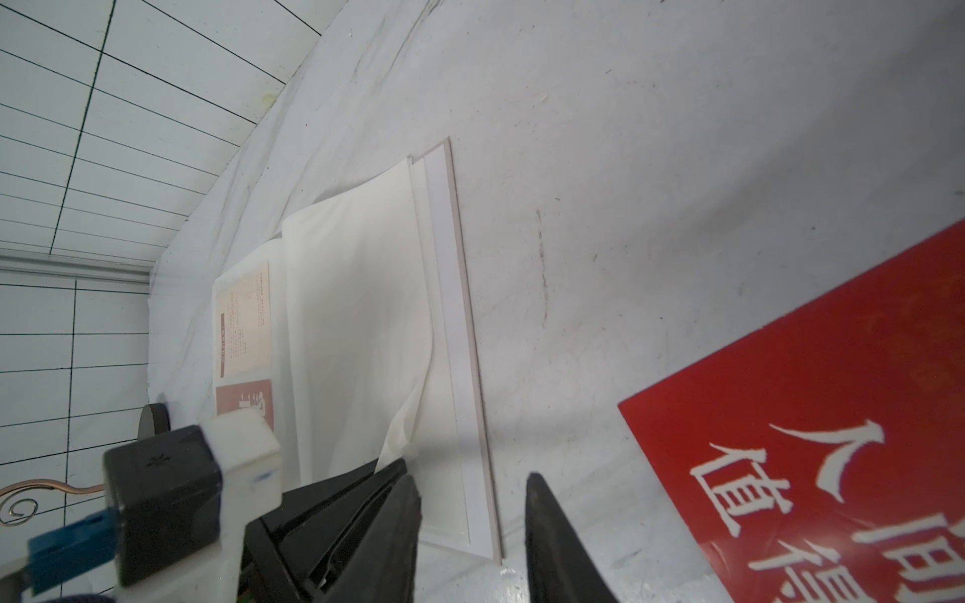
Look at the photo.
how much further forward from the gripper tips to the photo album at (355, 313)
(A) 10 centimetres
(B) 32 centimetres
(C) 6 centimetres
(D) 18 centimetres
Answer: D
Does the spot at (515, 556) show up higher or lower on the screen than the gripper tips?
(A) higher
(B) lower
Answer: B
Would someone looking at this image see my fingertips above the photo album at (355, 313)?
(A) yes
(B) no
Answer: B
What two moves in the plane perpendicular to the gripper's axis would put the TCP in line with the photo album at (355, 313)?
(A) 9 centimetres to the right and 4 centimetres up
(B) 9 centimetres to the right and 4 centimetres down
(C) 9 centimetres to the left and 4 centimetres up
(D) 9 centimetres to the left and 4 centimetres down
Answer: D
